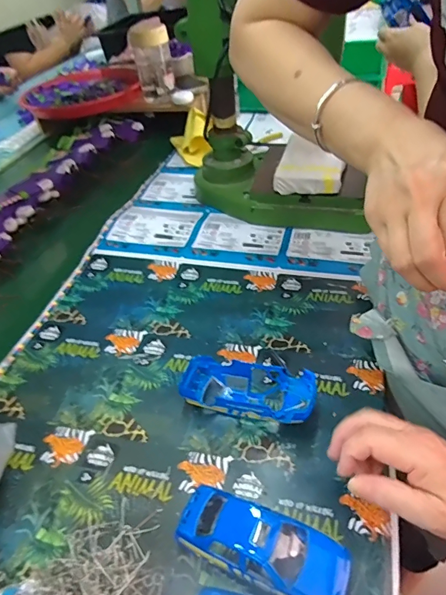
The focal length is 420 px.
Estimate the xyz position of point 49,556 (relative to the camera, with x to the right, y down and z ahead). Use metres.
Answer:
(-0.144, 0.214, 0.347)

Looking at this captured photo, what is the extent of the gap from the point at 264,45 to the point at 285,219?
31.9 cm

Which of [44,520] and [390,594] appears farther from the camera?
[44,520]

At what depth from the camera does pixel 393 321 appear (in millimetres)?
424

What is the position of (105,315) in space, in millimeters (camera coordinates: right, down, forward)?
(-157, 24, 559)

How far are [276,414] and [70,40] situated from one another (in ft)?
6.49

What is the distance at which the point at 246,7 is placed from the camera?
390 mm

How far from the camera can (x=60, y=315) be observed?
0.57 meters

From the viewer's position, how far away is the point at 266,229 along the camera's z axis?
67.1 centimetres

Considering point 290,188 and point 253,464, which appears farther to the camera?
point 290,188

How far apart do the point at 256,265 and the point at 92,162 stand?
1.663 feet

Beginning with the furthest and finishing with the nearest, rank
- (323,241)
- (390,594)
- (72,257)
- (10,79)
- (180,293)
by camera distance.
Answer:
1. (10,79)
2. (72,257)
3. (323,241)
4. (180,293)
5. (390,594)

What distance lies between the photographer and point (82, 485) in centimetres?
39.0

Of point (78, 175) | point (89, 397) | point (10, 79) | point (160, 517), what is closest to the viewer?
point (160, 517)

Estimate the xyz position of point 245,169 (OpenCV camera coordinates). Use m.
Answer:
(0.038, -0.218, 0.717)

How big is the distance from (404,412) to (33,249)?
0.64 metres

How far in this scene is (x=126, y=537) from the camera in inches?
13.76

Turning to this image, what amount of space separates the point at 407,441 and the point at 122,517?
24.4cm

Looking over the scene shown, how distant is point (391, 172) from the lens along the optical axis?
0.28 metres

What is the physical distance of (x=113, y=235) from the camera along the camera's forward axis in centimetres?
68.6

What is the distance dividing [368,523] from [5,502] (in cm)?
32.0

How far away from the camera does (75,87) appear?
1.16m

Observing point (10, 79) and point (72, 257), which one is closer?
point (72, 257)
